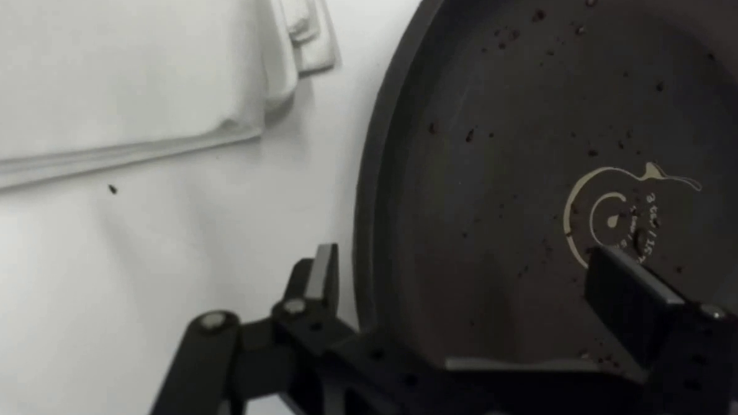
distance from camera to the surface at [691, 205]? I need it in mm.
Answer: Maybe 245 millimetres.
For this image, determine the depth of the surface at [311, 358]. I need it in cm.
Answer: 10.1 centimetres, roughly.
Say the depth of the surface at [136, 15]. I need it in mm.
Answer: Roughly 163 millimetres from the viewpoint.
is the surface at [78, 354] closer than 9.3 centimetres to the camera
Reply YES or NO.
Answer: NO
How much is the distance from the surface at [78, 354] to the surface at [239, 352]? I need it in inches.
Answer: 4.6 inches or so.
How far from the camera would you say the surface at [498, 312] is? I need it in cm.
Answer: Roughly 21.6 centimetres.
